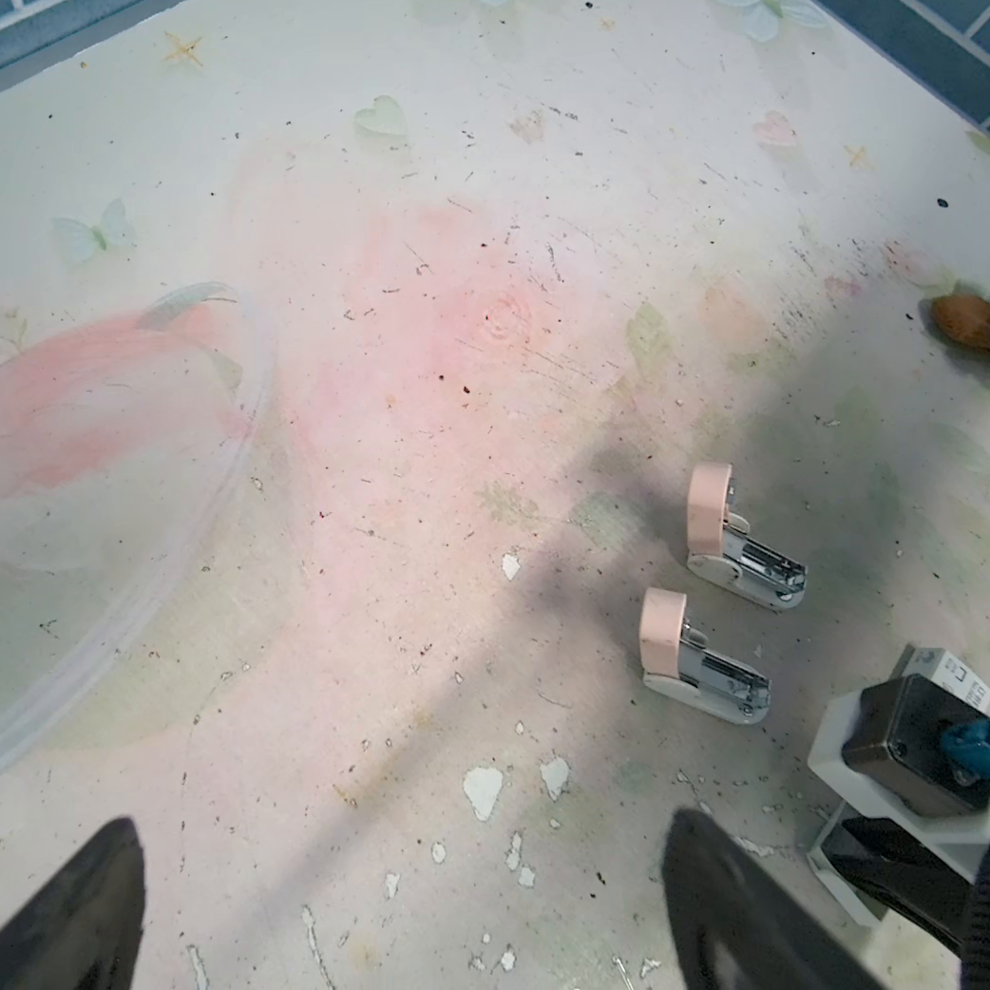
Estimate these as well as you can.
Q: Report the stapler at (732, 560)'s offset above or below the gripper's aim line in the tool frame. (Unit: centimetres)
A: down: 9.5 centimetres
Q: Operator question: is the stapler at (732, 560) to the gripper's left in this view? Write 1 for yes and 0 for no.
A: 0
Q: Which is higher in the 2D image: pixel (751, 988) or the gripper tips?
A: the gripper tips
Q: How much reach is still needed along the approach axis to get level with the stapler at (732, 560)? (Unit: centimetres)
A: ~20.8 centimetres
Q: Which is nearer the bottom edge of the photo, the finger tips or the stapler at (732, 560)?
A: the finger tips
